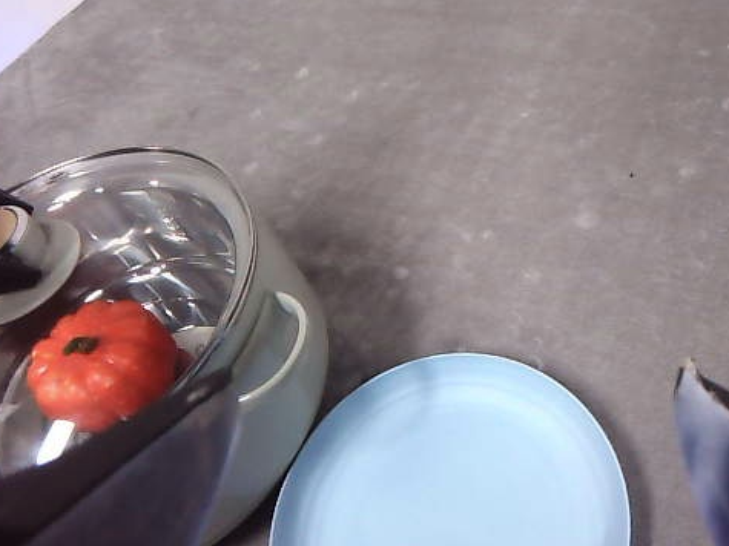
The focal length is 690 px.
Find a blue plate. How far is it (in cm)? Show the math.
Location: (461, 457)
Endpoints: (283, 488), (625, 488)
Apparent size = 625 - 283 = 342 px
Real size ≈ 19.6 cm
Distance from the camera = focal length * real size / apparent size = 690 * 19.6 / 342 = 39.5 cm
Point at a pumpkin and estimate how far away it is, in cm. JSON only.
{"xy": [102, 365], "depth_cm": 38.8}
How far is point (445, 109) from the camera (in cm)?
63.5
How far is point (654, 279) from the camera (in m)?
0.474
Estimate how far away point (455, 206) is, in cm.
55.6
